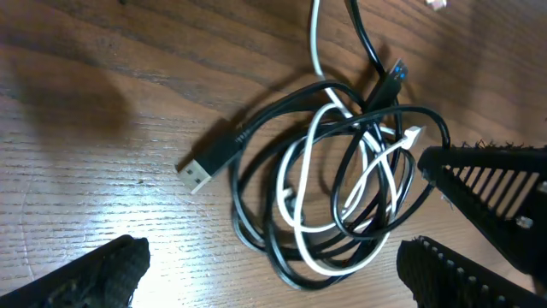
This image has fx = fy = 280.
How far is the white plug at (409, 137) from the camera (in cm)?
20.5
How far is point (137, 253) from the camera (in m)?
0.099
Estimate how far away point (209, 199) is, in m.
0.153
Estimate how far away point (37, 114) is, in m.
0.108
